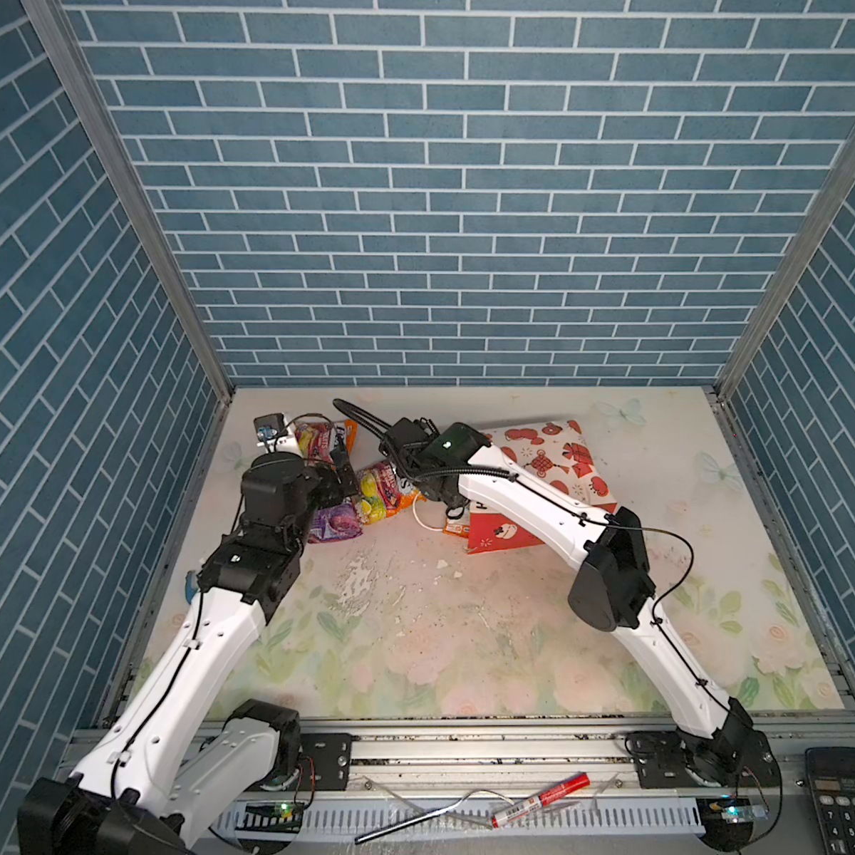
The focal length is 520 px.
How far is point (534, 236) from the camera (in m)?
0.99
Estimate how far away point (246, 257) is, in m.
1.02
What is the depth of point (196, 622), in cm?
49.4
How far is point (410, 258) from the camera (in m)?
1.02
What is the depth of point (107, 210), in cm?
87.9
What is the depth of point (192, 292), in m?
1.08
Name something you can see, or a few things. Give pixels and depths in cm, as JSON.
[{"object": "metal rod", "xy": [446, 810], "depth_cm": 70.6}]
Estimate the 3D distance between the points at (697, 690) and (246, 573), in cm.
54.7
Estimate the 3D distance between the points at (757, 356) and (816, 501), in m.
0.36
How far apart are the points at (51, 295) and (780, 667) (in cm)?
123.9
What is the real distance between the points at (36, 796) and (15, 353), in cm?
53.9
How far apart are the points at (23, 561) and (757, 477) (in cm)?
131.3
